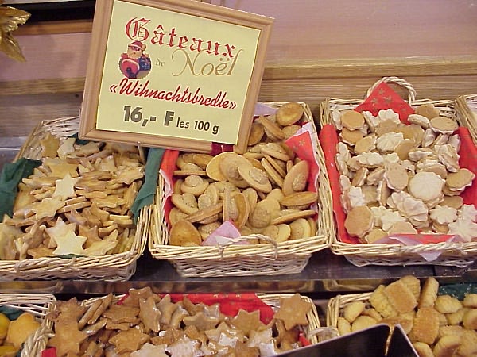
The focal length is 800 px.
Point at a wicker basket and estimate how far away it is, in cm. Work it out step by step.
Pixel: (269, 300)
Endpoints: (52, 307), (328, 328)
Size in the image = √((328 - 52)² + (328 - 307)²) = 277 px
Real size ≈ 31.0 cm
Depth = focal length · real size / size in the image = 800 · 31.0 / 277 = 89.5 cm
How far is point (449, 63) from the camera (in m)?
1.004
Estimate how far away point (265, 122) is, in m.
0.976
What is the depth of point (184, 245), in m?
0.881
